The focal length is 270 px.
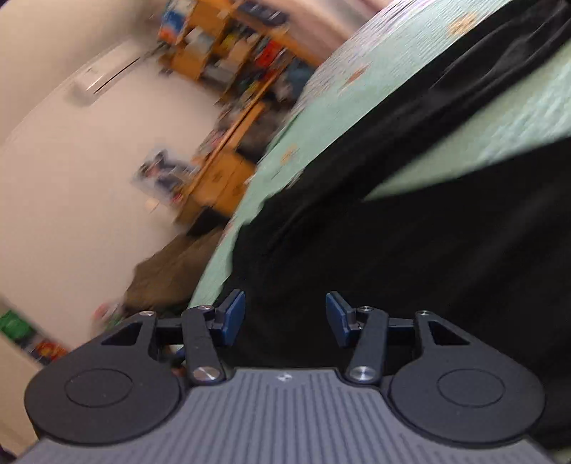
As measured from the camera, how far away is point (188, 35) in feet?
6.262

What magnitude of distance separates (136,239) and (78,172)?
0.775 metres

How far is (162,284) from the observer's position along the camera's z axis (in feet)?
4.269

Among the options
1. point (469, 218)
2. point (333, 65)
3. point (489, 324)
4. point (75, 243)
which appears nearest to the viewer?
point (489, 324)

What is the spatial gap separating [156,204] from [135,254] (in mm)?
434

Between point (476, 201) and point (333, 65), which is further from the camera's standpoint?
point (333, 65)

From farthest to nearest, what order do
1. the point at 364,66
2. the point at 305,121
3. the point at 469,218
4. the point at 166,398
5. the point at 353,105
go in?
the point at 305,121 > the point at 364,66 > the point at 353,105 > the point at 469,218 > the point at 166,398

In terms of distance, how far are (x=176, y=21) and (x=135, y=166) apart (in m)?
1.459

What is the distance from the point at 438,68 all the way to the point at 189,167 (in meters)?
2.124

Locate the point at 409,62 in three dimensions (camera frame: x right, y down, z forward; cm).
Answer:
(21.7, -30.2, 36.5)

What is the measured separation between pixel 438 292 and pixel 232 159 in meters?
1.765

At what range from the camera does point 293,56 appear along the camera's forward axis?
1935 mm

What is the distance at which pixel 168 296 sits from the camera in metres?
1.207

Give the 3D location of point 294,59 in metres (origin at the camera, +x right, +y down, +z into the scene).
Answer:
(0.066, -1.505, 1.960)

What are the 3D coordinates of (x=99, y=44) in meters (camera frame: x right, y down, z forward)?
(-1.934, -1.953, 1.700)

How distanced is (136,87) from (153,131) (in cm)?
62.1

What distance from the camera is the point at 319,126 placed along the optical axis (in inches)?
24.27

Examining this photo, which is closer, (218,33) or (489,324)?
(489,324)

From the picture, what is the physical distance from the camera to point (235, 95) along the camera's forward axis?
2424 mm

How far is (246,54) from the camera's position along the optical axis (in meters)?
2.010

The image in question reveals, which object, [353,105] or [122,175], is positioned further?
[122,175]

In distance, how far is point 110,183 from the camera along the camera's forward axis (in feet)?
5.762

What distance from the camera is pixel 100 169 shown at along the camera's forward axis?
5.680ft
